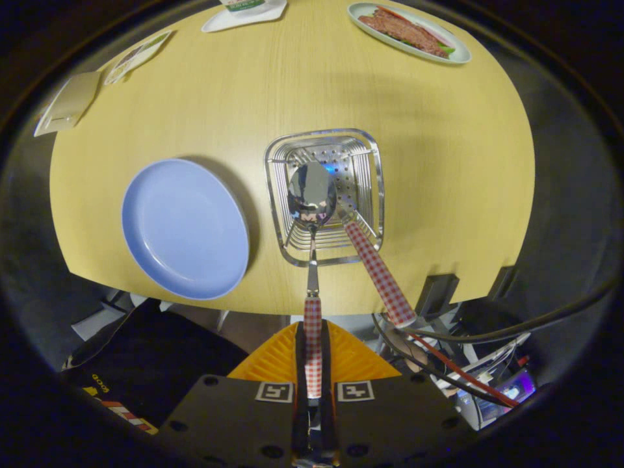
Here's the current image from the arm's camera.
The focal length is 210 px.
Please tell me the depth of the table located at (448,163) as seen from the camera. 22 cm
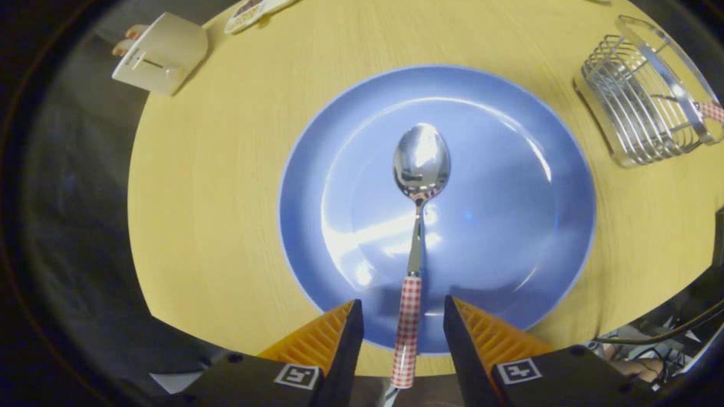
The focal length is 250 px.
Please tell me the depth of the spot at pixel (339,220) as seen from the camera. 18 cm
